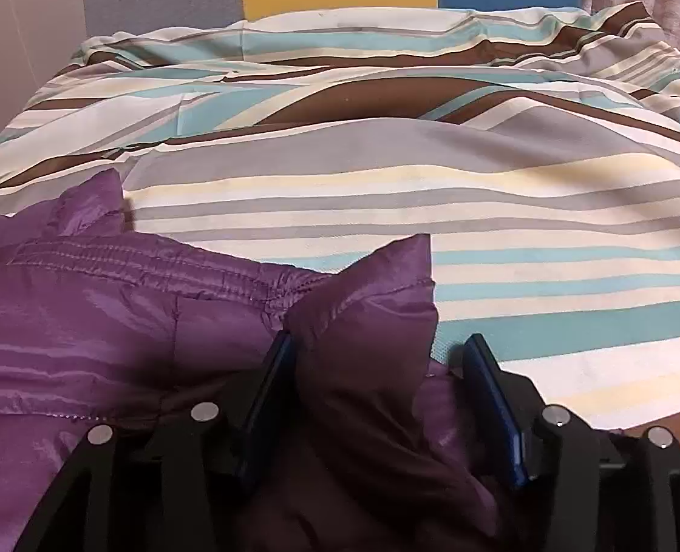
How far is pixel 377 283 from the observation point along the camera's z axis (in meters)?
0.10

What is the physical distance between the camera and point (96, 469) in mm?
55

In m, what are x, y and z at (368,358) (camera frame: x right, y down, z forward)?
(0.007, 0.021, 0.095)

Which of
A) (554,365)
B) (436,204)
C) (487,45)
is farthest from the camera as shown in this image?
(487,45)

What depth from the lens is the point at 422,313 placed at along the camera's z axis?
4.02 inches

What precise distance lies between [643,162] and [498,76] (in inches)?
12.37

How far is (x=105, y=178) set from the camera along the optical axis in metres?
0.16

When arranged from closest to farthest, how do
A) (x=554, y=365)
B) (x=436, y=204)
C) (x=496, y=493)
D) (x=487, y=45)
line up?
(x=496, y=493), (x=554, y=365), (x=436, y=204), (x=487, y=45)

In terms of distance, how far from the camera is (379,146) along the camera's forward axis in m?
0.20

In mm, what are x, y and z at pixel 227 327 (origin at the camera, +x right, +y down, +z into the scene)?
(-37, 17, 120)

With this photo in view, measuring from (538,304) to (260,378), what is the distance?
0.11 meters

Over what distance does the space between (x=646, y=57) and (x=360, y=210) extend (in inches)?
26.99

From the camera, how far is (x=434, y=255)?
0.15 metres

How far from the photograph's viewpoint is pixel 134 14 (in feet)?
1.80

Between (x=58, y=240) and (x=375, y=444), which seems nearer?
(x=375, y=444)

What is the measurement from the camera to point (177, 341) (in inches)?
4.55

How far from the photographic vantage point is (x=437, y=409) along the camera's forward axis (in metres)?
0.10

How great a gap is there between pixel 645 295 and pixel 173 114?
38.2 cm

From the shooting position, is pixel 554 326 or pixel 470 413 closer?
pixel 470 413

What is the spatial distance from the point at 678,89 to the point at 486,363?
0.67m

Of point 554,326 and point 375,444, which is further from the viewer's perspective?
point 554,326

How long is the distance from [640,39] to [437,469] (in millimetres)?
775

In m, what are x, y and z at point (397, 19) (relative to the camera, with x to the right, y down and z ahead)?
(0.098, -0.479, 0.575)
